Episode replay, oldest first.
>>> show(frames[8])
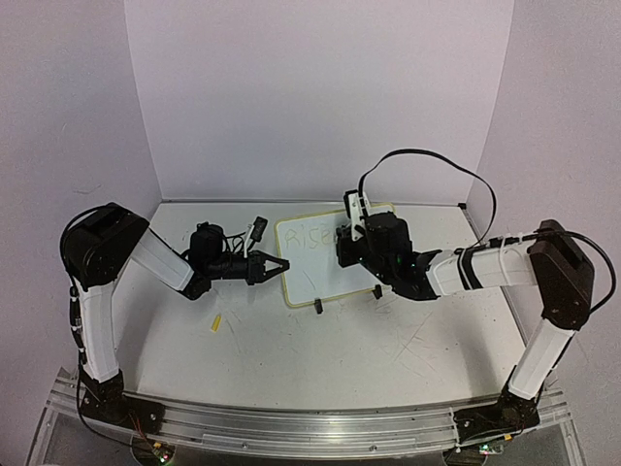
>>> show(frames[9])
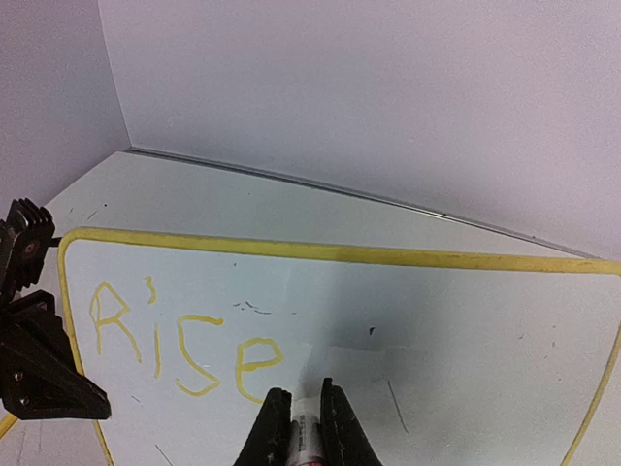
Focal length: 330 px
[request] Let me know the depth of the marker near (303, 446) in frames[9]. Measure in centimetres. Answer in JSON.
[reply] {"answer_cm": 6.8}
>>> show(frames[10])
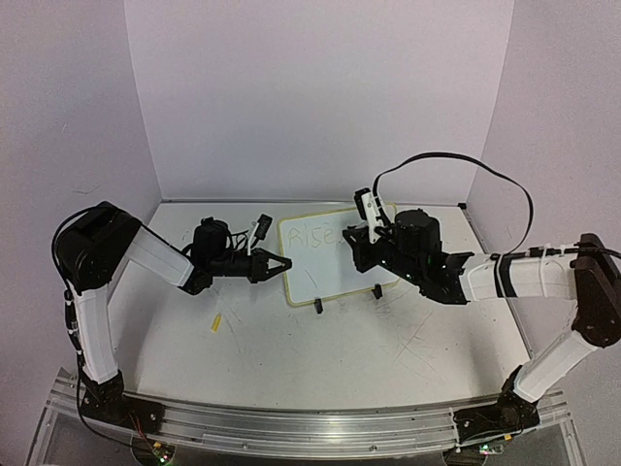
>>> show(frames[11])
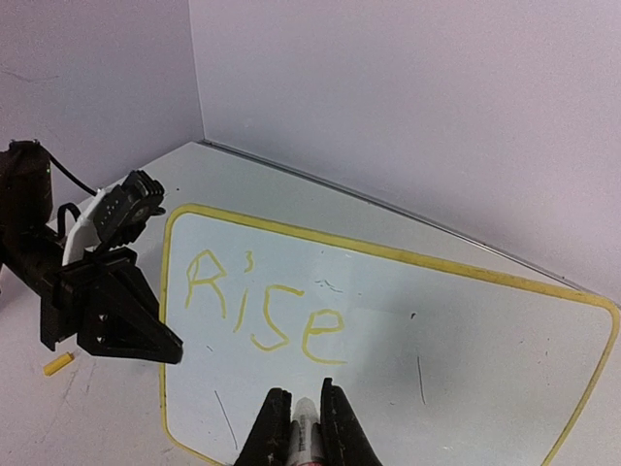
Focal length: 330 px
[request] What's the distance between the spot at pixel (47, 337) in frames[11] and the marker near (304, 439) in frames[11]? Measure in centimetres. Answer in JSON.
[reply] {"answer_cm": 22.6}
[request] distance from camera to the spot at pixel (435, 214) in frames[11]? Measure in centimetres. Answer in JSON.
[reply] {"answer_cm": 54.8}
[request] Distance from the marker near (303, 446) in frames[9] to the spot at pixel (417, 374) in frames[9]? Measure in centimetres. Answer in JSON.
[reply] {"answer_cm": 8.1}
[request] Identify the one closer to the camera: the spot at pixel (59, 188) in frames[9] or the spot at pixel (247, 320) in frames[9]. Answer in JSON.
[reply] {"answer": "spot at pixel (247, 320) in frames[9]"}
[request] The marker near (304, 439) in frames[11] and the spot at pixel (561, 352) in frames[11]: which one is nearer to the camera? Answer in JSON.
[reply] {"answer": "marker near (304, 439) in frames[11]"}
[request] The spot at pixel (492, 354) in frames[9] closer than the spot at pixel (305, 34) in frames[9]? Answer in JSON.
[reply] {"answer": true}
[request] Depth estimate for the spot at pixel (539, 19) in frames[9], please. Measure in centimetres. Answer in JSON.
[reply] {"answer_cm": 26.8}
